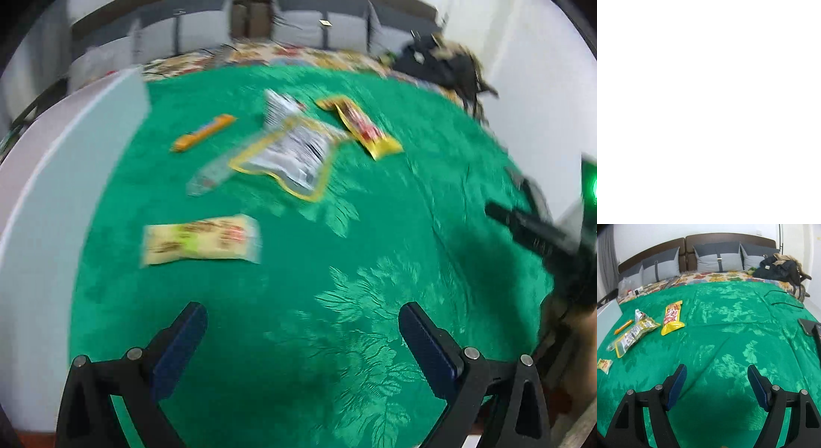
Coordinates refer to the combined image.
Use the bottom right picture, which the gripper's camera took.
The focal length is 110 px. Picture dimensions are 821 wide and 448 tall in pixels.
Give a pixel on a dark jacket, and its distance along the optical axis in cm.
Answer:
[779,268], 79.4 cm

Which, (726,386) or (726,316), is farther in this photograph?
(726,316)

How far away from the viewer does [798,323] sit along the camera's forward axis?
9.23 inches

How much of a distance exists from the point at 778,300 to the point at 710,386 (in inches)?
15.43

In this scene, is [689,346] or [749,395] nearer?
[749,395]

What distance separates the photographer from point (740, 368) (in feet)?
0.56

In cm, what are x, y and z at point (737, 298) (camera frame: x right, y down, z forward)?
(10.1, -13.8, 36.0)

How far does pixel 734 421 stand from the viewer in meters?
0.11

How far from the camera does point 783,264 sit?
29.33 inches

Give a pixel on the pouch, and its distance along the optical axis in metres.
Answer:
(633, 334), 0.235 metres

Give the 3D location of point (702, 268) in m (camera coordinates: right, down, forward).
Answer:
(-0.092, -0.808, 1.092)

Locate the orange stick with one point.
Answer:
(623, 326)

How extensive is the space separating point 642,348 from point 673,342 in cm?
8.9

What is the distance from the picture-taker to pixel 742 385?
0.15m

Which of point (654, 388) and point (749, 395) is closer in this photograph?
point (654, 388)

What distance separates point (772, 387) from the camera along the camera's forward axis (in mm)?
66

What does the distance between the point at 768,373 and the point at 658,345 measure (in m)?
0.24

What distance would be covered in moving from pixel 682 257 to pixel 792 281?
4.518 ft

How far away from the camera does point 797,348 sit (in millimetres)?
174

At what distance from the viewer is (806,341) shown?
183 mm

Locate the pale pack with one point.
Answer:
[604, 364]
